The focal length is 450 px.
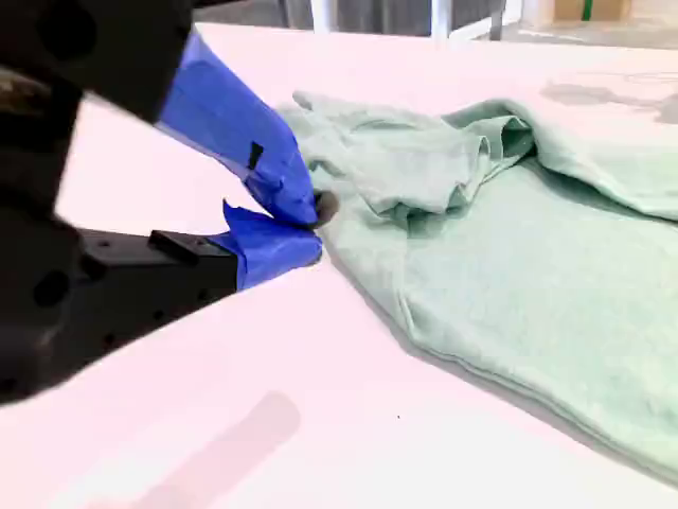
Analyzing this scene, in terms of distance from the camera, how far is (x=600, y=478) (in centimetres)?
13.4

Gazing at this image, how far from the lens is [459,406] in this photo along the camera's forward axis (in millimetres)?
157

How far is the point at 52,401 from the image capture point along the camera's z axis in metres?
0.167

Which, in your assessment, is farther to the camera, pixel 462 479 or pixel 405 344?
pixel 405 344

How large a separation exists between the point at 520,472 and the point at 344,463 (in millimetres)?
52

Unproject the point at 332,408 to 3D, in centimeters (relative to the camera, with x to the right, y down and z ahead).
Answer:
(-1.1, 6.2, 15.8)

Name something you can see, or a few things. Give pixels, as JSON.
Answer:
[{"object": "rumpled fabric", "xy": [509, 244]}]

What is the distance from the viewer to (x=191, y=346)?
18.8cm

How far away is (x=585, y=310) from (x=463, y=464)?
3.33 inches

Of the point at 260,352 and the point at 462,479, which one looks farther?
the point at 260,352

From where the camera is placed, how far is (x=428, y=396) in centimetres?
16.1

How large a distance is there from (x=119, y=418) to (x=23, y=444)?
2.9 centimetres

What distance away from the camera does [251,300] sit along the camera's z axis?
0.211 metres

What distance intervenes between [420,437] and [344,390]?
3.2cm

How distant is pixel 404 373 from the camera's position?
0.170 metres

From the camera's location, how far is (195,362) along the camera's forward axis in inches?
7.09

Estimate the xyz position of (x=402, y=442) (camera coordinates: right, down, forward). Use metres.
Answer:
(0.012, 0.069, 0.146)
